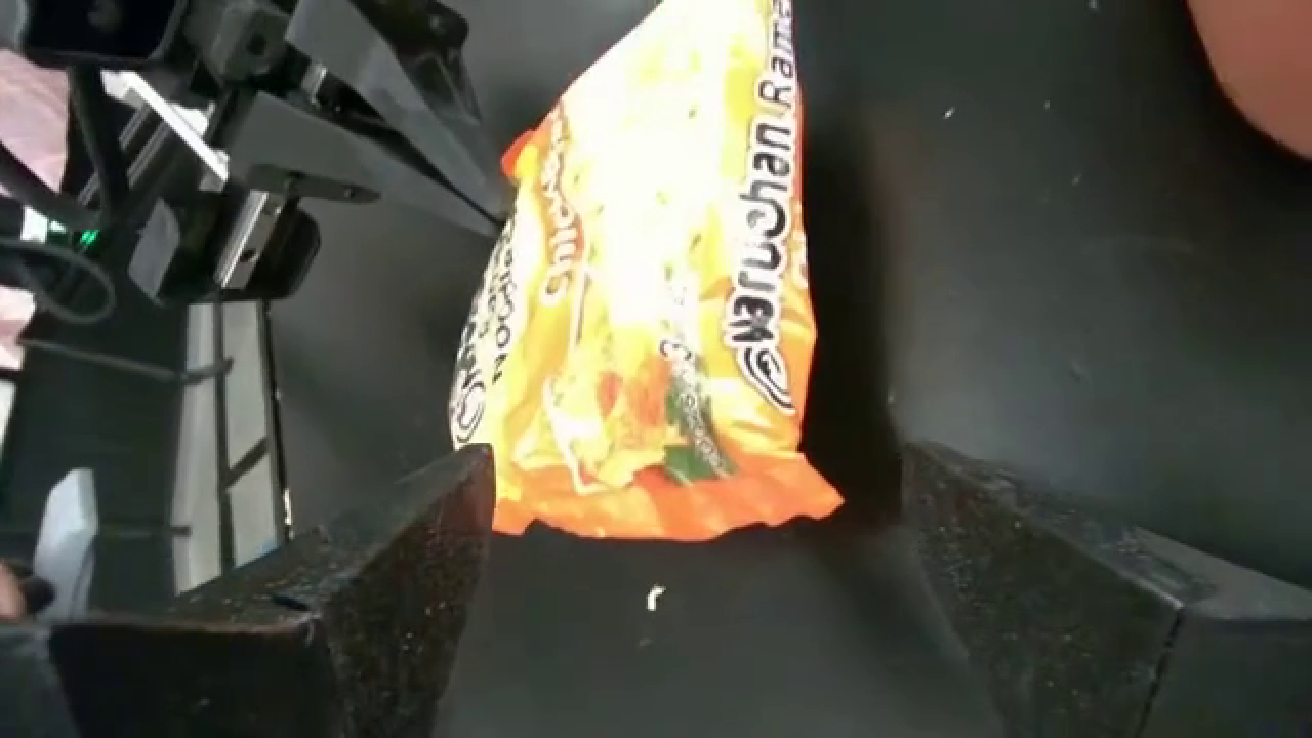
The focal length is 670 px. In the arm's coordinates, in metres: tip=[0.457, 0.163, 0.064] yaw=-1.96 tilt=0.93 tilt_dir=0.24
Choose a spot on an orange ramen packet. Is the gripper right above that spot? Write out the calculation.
Orange ramen packet: at (640, 339)
Going straight down, the gripper lands at: (777, 496)
Offset right in the image: about -0.022 m
Offset up in the image: about 0.032 m
Image right, in the arm's axes = (cos(yaw), sin(yaw)) = (cos(-1.96), sin(-1.96)) = (-0.379, -0.925)
Image up, in the arm's axes = (-sin(yaw), cos(yaw)) = (0.925, -0.379)
Move = offset right * image right + offset up * image up = -0.022 * (-0.379, -0.925) + 0.032 * (0.925, -0.379) = (0.038, 0.008) m
New position = tip + move = (0.457, 0.163) + (0.038, 0.008) = (0.495, 0.171) m
Length of the move = sqrt(0.038^2 + 0.008^2) = 0.039 m
Lined up (within 0.02 m)? 0.039 >= 0.02, so no
